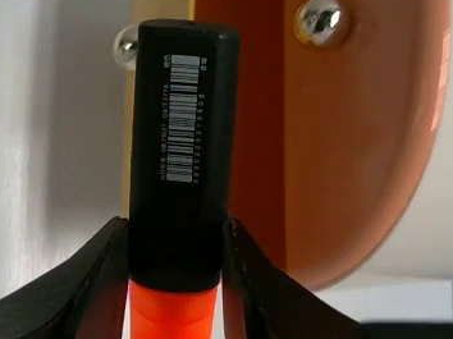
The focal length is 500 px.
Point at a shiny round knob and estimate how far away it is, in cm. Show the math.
Location: (323, 19)
Edges: (294, 20), (349, 20)
Size in the image = 349 − 294 = 55 px
True size ≈ 2.1 cm
Distance from the camera = focal length × true size ÷ size in the image = 500 × 2.1 ÷ 55 = 19.1 cm
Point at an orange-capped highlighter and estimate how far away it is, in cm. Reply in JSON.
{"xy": [187, 58], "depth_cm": 11.5}
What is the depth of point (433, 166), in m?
0.173
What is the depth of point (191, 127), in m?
0.122
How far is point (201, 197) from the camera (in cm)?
12.9
